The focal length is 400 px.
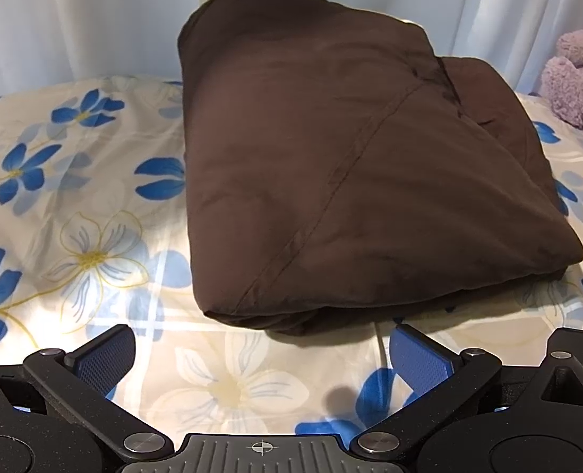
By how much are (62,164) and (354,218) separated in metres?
0.32

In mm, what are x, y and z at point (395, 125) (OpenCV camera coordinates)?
(66, -70, 242)

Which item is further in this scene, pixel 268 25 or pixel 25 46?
pixel 25 46

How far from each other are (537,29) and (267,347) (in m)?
0.70

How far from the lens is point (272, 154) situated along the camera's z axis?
246mm

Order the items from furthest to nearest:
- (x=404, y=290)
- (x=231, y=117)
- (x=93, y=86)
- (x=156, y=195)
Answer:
(x=93, y=86), (x=156, y=195), (x=231, y=117), (x=404, y=290)

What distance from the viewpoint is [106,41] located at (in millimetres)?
513

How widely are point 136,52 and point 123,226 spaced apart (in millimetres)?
376

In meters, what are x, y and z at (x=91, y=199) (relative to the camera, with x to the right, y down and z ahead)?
(-0.181, -0.033, 0.331)

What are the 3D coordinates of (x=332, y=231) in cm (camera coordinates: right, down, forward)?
(2.3, -0.2, 21.9)

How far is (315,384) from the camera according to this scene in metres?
0.23

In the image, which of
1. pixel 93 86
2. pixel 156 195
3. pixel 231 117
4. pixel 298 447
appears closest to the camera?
pixel 298 447

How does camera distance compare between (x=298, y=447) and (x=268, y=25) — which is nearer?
(x=298, y=447)

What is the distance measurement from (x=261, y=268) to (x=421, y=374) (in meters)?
0.12

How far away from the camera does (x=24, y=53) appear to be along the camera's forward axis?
1.607 ft

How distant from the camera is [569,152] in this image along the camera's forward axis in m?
0.44

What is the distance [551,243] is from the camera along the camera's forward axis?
0.22m

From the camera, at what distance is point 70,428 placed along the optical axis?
0.193 feet

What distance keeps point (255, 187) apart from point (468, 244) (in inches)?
5.17

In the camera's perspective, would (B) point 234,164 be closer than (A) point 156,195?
Yes

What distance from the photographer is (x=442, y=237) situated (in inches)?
8.57

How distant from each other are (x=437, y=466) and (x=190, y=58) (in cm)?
36.7

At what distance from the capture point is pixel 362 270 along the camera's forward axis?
216 mm
